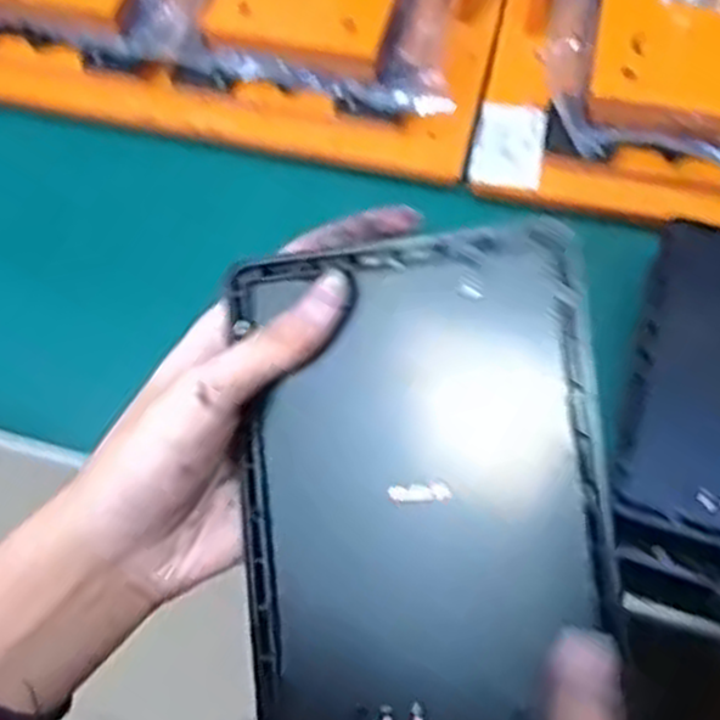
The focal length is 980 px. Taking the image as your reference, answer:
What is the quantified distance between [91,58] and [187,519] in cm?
35.5

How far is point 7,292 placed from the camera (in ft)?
2.362

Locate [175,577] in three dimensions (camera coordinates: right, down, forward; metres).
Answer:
(-0.059, 0.067, 0.336)

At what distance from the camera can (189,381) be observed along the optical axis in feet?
1.029

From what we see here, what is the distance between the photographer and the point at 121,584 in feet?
1.104

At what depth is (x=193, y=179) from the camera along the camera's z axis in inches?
27.79

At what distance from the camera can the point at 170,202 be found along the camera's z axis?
0.714 m

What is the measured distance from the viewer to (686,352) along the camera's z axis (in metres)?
0.475

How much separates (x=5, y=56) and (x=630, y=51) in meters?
0.382

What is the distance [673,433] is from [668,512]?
3.8 cm

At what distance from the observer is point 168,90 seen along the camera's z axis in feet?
1.882

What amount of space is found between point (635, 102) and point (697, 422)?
176 mm

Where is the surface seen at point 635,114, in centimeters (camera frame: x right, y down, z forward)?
(15.1, -13.5, 51.8)

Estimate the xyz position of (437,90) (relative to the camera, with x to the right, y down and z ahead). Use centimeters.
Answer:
(4.5, -15.7, 55.0)

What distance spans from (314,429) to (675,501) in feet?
0.594

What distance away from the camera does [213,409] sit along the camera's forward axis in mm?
313

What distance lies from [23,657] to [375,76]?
13.85 inches

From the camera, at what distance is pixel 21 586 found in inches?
13.34
